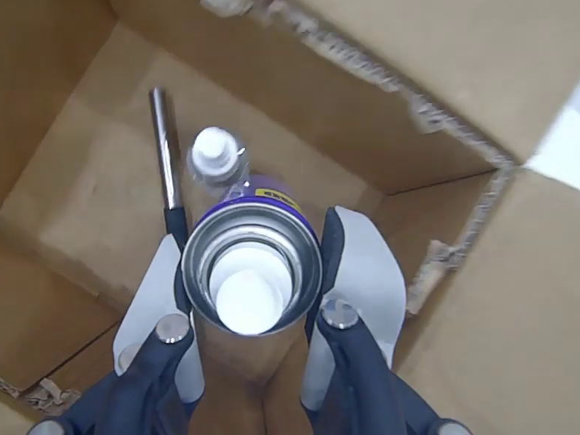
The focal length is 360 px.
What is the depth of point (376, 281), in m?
0.098
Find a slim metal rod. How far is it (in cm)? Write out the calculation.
Location: (167, 138)
Opposite edges: (158, 86), (176, 207)
Apparent size = √((176 - 158)² + (207 - 86)²) = 122 px
Real size ≈ 10.4 cm
Depth = focal length · real size / apparent size = 360 · 10.4 / 122 = 30.7 cm
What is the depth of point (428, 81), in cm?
16.7
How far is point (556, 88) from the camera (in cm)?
16.7
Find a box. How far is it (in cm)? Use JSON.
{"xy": [391, 16], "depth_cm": 16.4}
